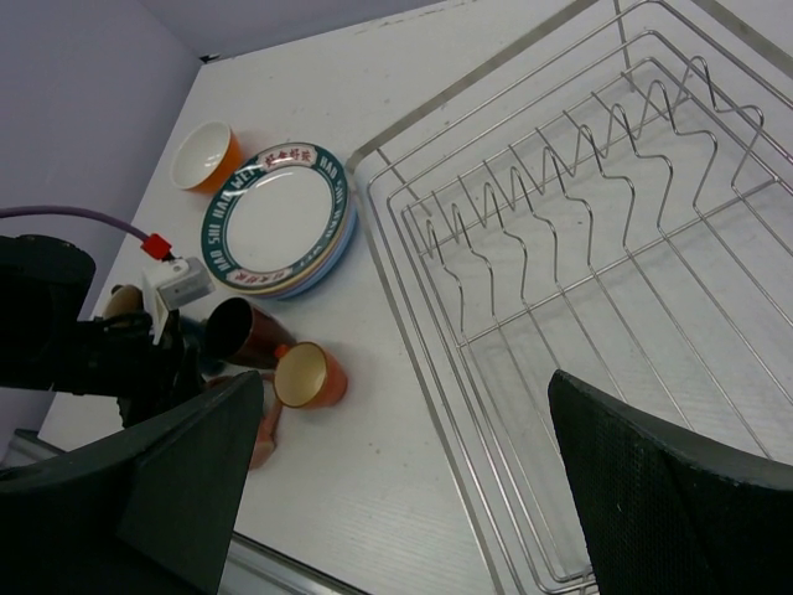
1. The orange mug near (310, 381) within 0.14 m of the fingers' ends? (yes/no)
No.
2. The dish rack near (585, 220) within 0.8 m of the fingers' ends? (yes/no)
Yes.
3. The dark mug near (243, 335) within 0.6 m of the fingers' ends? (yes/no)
Yes.
